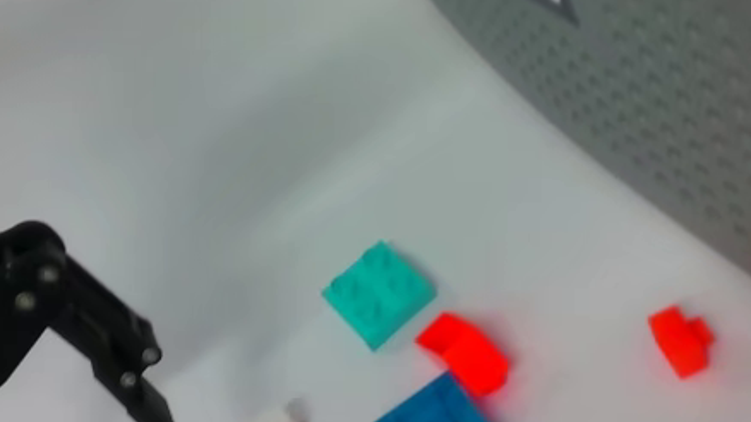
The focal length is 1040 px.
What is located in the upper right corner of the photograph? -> It is a grey surface with a pattern of small raised or dimpled dots.
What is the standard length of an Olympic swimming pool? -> An Olympic swimming pool is 50 metres long.
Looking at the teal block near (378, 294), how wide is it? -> about 3.4 cm
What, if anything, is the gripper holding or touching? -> The visible part of the gripper does not appear to be holding or touching anything.
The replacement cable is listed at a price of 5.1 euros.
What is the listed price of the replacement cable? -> The replacement cable is listed at 5.1 euros.
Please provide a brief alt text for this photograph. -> Colourful toy blocks on a white surface beside a black gripper
